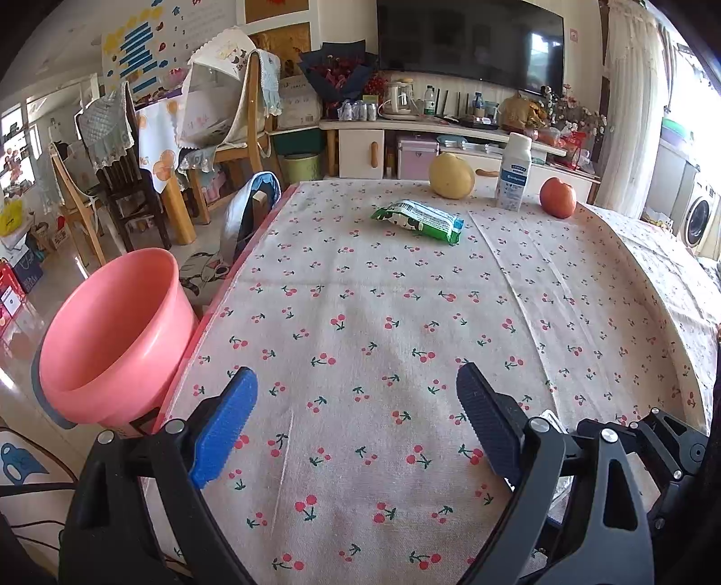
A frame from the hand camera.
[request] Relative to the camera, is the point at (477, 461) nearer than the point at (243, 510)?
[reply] No
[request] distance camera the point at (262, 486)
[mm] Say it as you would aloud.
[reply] One hundred thirty-five millimetres
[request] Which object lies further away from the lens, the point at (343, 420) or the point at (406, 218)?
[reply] The point at (406, 218)
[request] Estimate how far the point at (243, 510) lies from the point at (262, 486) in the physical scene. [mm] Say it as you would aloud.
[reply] Twenty-three millimetres
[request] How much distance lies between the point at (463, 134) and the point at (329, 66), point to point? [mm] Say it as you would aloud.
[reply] Eight hundred eight millimetres
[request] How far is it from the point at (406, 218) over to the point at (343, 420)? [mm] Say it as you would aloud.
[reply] Two hundred fifty-four millimetres
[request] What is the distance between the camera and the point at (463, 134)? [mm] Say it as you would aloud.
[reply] One thousand two hundred twenty millimetres
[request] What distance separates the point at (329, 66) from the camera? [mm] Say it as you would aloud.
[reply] One thousand ninety-four millimetres
